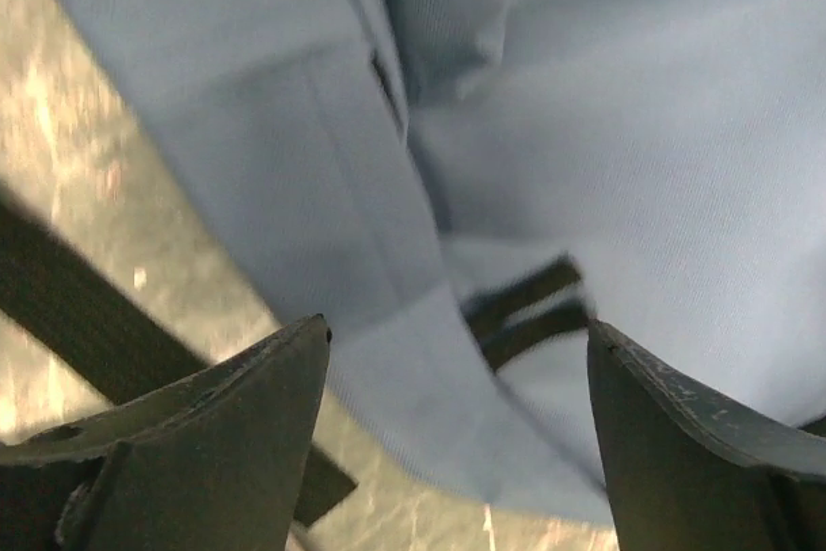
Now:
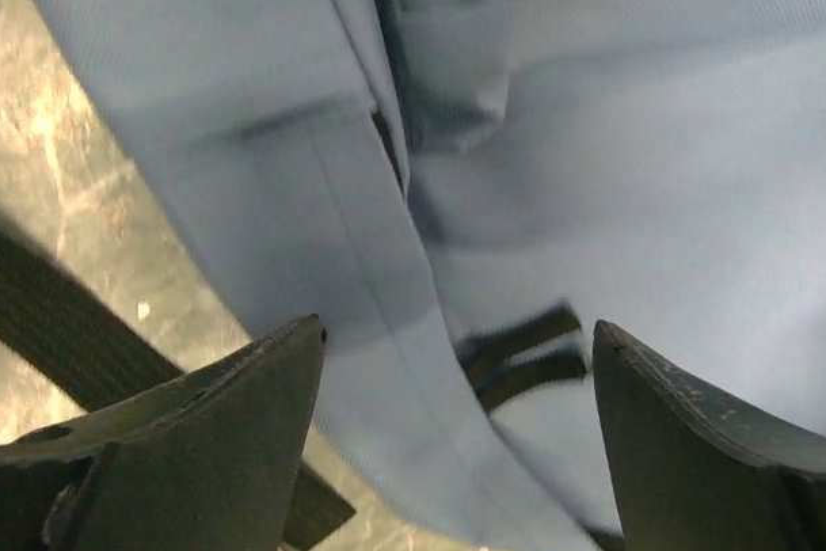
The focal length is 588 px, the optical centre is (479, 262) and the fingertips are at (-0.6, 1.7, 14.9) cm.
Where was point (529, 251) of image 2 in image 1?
[530, 204]
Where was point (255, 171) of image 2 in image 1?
[257, 119]
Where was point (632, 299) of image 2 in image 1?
[636, 250]
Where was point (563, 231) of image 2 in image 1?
[563, 182]
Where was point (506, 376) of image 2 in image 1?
[511, 333]
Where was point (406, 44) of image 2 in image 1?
out of view
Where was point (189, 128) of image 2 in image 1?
[189, 72]
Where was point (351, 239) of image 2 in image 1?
[356, 202]
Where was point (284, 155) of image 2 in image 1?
[284, 101]
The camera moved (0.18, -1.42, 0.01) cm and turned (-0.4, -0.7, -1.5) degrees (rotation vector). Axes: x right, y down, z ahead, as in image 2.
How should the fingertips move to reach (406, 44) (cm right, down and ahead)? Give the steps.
Match in image 1: out of view, so can't triangulate
Depth ≈ 16.5 cm
Right of the camera = (x − centre x) × depth ÷ focal length = (406 − 479) × 16.5 ÷ 588 = -2.0 cm
Down from the camera = (y − centre y) × depth ÷ focal length = (44 − 262) × 16.5 ÷ 588 = -6.1 cm
From the fingertips = (right, down, depth) − fingertips = (-2.0, -6.1, 16.5) − (-0.6, 1.7, 14.9) = (-1.4, -7.8, 1.6) cm
Is that point where the fingertips would close? no
